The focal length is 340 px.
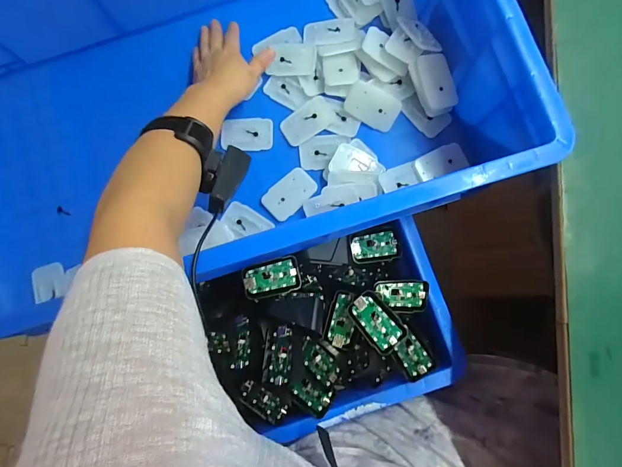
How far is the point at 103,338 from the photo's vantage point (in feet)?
0.60

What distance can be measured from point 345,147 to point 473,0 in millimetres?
197

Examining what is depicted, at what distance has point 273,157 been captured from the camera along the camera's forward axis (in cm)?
45.2

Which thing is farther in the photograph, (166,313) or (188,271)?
(188,271)

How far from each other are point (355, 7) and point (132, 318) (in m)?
0.47

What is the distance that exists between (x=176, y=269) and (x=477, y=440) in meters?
0.41

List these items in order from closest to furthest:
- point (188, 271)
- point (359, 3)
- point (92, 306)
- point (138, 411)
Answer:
point (138, 411), point (92, 306), point (188, 271), point (359, 3)

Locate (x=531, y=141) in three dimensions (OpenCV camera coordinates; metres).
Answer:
(0.215, -0.089, 0.331)

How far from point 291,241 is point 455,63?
306 millimetres

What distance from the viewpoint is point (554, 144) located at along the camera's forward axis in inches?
11.98

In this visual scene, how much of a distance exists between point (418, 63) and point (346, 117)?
10.6cm

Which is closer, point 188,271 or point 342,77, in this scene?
point 188,271

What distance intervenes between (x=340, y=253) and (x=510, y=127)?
23.6cm

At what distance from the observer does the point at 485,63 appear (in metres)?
0.36

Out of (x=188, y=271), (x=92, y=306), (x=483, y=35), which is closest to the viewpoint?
(x=92, y=306)

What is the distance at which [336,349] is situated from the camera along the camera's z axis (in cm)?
42.2

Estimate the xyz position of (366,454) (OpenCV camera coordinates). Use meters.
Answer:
(0.066, 0.261, 0.401)

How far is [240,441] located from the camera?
7.56 inches

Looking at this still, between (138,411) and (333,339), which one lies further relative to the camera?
(333,339)

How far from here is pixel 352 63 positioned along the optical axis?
17.56 inches

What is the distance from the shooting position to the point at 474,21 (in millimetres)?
357

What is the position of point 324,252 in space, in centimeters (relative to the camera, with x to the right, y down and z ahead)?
(1.7, 2.4, 43.8)

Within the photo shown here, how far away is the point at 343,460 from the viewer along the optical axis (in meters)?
0.38
